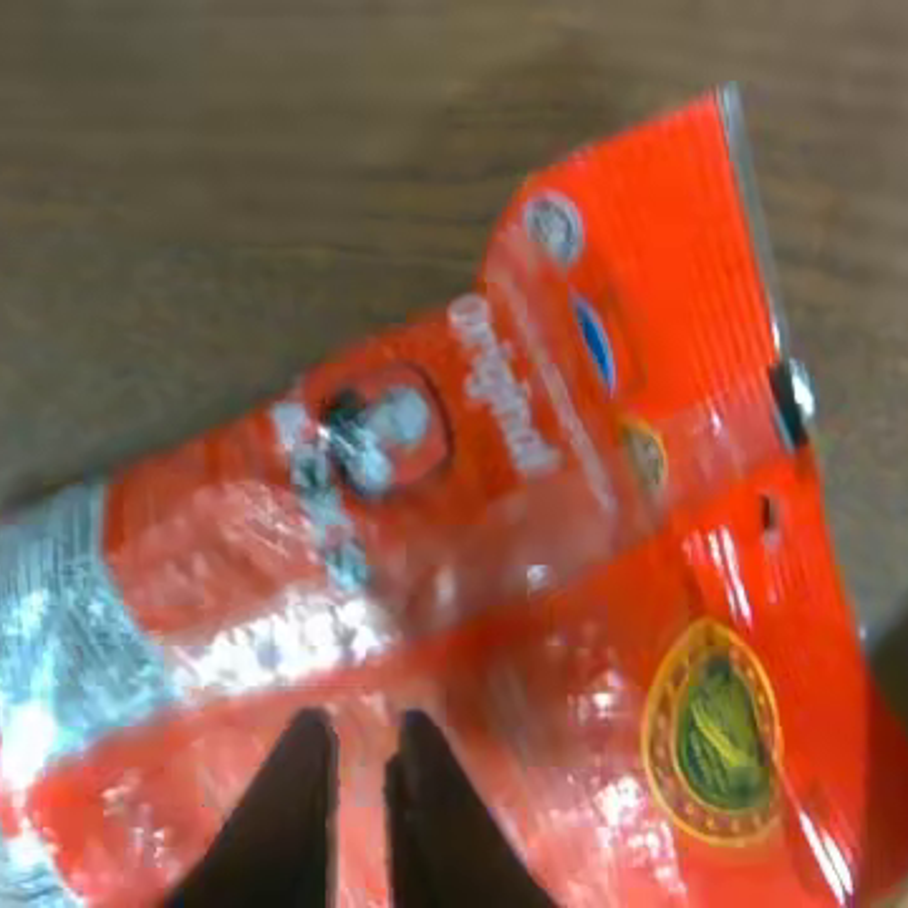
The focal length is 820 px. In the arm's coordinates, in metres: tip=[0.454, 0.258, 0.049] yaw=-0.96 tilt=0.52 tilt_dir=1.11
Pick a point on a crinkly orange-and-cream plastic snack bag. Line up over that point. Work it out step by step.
Crinkly orange-and-cream plastic snack bag: pixel (493, 538)
Spot straight below the gripper: (401, 697)
Offset right in the picture ≈ 0.014 m
Offset up in the picture ≈ 0.023 m
Picture right, in the arm's axes = (cos(yaw), sin(yaw)) = (cos(-0.96), sin(-0.96)) = (0.574, -0.819)
Picture up, in the arm's axes = (-sin(yaw), cos(yaw)) = (0.819, 0.574)
Move = offset right × picture right + offset up × picture up = 0.014 × (0.574, -0.819) + 0.023 × (0.819, 0.574) = (0.027, 0.002) m
Target = tip + move = (0.454, 0.258) + (0.027, 0.002) = (0.481, 0.260) m
Distance to move = √(0.027² + 0.002²) = 0.027 m
Already lined up (within 0.02 m)? 0.027 ≥ 0.02, so no
